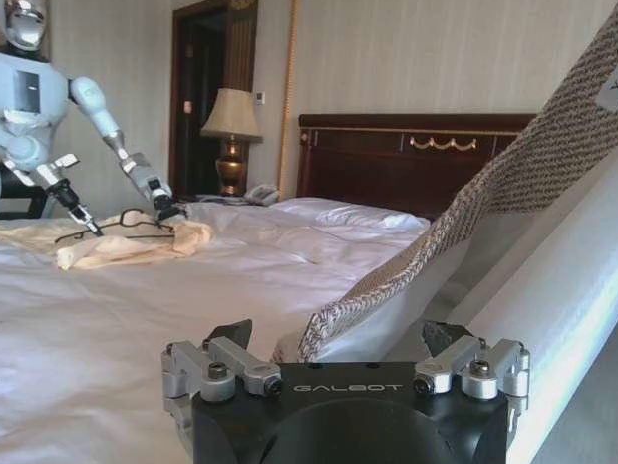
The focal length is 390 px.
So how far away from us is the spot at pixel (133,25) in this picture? Approximately 3.37 m.
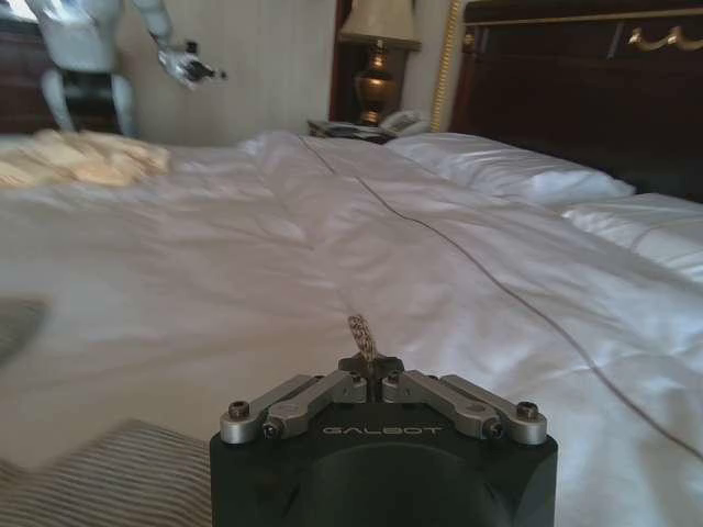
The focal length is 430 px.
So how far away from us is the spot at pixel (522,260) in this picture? Approximately 0.62 m.
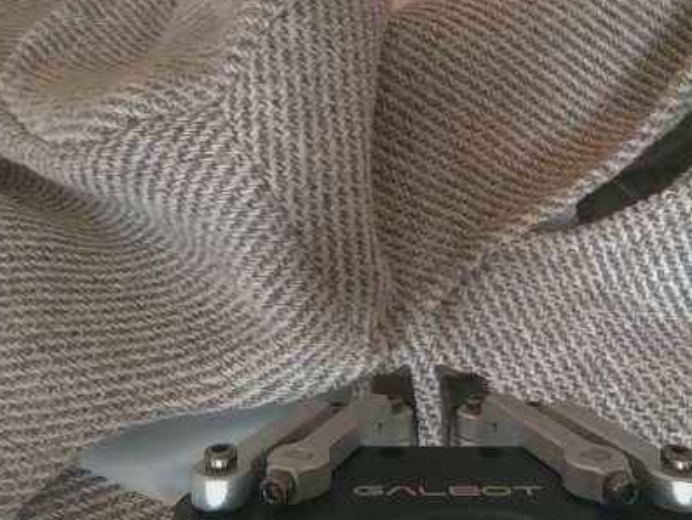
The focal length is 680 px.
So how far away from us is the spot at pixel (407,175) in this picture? Approximately 0.26 m.
